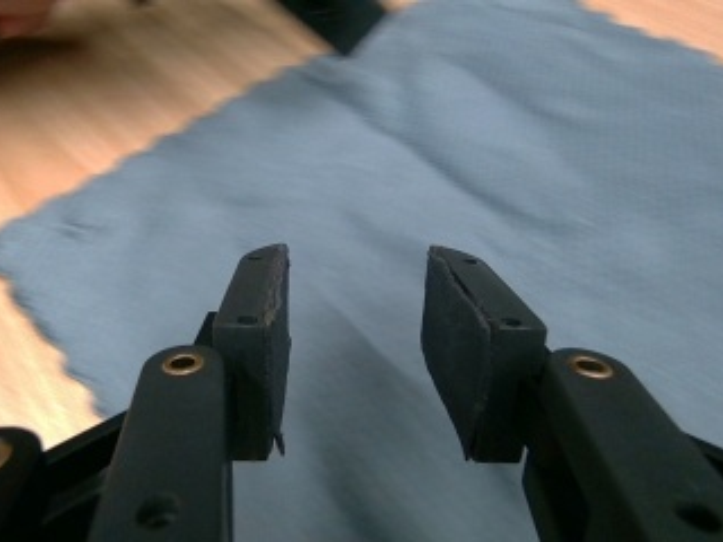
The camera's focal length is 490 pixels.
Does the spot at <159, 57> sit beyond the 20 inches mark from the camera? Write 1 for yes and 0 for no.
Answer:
0
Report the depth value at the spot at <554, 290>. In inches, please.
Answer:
About 5.5 inches.
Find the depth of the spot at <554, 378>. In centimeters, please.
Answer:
6.7 centimeters, roughly.
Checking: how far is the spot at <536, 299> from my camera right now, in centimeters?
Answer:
13.6 centimeters.
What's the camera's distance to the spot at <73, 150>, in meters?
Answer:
Close to 0.158 meters.
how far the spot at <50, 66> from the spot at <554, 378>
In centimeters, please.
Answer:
Approximately 20.9 centimeters.
